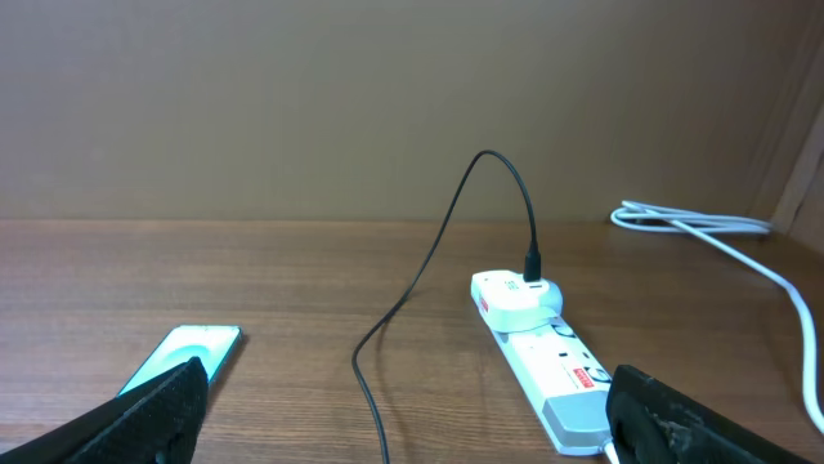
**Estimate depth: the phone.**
It's roughly 37.5 cm from the lens.

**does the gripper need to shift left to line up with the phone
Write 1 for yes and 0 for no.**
1

